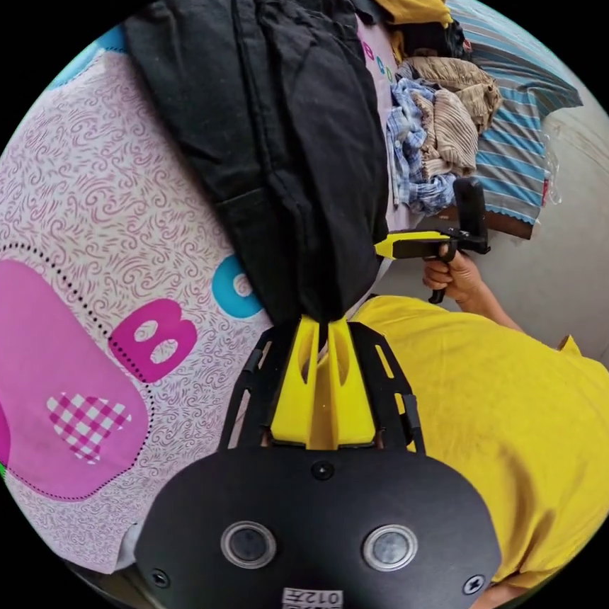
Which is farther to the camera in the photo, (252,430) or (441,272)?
(441,272)

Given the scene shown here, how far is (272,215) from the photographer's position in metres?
0.095

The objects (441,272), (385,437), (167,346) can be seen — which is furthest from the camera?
(441,272)

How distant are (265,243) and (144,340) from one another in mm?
73

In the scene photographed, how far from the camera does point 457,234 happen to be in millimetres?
192

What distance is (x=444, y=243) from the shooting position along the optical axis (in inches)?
7.24

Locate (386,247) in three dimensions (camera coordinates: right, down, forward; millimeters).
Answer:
(84, -60, 191)

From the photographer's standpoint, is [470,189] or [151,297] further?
[470,189]

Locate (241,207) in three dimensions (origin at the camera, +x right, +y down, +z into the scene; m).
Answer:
(-0.030, -0.046, 0.086)

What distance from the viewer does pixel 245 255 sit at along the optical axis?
0.097 meters

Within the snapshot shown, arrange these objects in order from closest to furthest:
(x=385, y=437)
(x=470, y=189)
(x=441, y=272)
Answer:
(x=385, y=437), (x=470, y=189), (x=441, y=272)

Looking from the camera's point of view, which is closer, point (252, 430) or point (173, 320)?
point (252, 430)

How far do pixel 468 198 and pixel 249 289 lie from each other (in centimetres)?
26.8

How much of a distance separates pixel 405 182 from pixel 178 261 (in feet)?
1.225

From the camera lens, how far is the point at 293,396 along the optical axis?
72 millimetres

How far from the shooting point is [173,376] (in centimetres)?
8.2

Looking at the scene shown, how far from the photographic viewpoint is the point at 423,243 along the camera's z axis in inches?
7.31

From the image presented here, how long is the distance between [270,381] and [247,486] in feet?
0.142

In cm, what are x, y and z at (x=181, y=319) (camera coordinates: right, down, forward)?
(-5.8, 0.6, 8.4)

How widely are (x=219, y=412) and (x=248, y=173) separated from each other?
0.436 feet

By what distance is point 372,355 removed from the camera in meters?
0.090

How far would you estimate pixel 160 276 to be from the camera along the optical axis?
0.072 meters

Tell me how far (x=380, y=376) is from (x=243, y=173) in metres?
0.109
